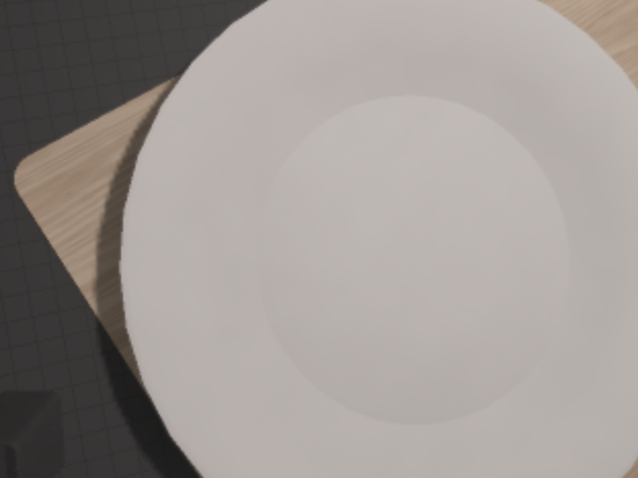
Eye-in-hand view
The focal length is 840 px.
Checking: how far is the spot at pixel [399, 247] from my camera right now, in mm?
Somewhere near 362 mm.
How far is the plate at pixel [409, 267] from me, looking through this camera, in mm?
About 362 mm from the camera.
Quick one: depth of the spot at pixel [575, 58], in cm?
Close to 36.8 cm.
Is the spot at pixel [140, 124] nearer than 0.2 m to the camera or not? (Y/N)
N
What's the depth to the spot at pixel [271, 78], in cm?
It's 34.7 cm away.
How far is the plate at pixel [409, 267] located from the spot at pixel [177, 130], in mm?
approx 113 mm
